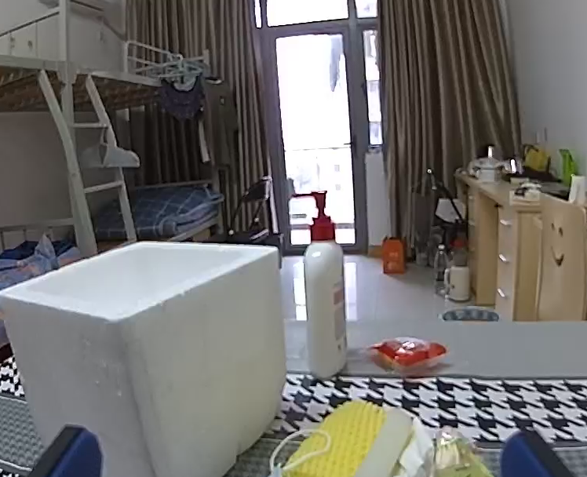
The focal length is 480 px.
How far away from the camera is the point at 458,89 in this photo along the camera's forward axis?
11.881 ft

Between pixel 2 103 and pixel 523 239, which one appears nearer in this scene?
pixel 523 239

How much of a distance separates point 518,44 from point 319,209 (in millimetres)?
3631

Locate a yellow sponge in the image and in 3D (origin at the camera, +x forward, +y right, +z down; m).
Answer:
(339, 447), at (0.333, 0.034, 0.155)

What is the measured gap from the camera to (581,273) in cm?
101.1

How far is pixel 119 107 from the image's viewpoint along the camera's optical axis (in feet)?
12.112

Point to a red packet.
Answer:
(407, 353)

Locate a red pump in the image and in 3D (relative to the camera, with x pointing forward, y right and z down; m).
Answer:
(322, 227), at (0.497, 0.030, -0.012)

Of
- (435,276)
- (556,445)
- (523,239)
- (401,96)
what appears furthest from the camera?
(401,96)

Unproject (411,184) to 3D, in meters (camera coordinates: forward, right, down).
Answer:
(3.817, 0.953, -0.447)

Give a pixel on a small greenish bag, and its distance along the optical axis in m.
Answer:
(464,467), 0.282 m

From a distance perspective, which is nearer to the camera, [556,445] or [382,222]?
[556,445]

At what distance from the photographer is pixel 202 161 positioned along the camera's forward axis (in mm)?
4103

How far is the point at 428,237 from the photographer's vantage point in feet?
11.512

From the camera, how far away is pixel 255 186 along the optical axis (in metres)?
3.145

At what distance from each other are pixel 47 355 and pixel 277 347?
0.636 feet

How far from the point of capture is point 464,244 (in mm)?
3038

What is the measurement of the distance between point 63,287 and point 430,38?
3.869 m

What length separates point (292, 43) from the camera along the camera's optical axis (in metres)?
4.034

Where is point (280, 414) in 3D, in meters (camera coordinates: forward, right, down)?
(0.436, -0.013, 0.167)

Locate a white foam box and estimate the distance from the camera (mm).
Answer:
[151, 365], 276 mm

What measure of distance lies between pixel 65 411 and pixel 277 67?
13.502 feet
